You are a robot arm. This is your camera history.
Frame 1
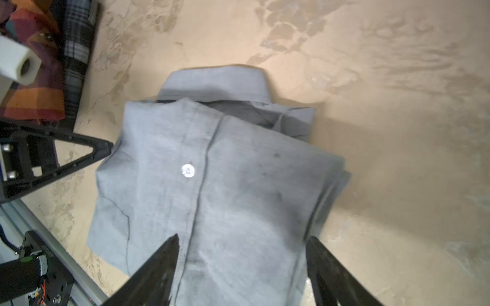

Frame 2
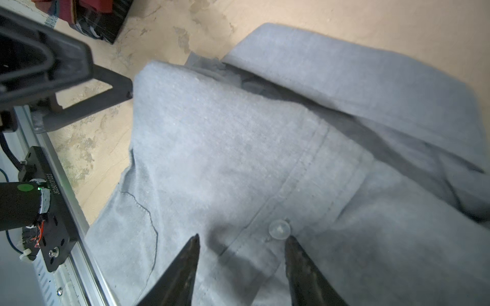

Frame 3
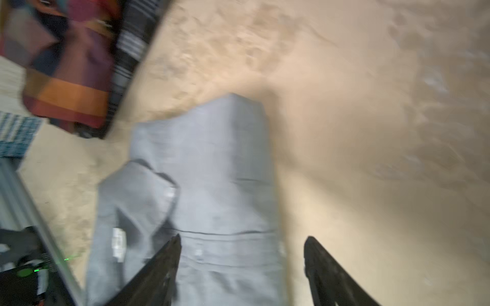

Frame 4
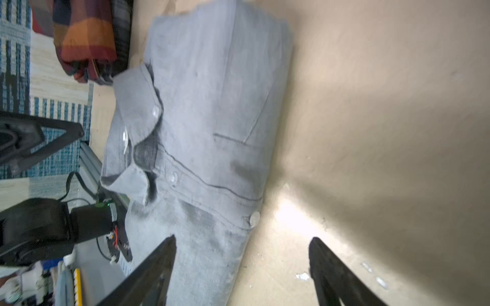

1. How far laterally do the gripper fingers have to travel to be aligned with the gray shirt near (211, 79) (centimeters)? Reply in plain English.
Probably 1.8 cm left.
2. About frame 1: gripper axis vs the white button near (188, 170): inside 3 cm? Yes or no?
No
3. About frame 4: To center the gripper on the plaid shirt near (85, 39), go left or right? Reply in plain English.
Left, judging by the image.
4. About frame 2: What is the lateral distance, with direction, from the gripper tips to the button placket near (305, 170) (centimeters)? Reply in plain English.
Roughly 3.5 cm right for the button placket near (305, 170).
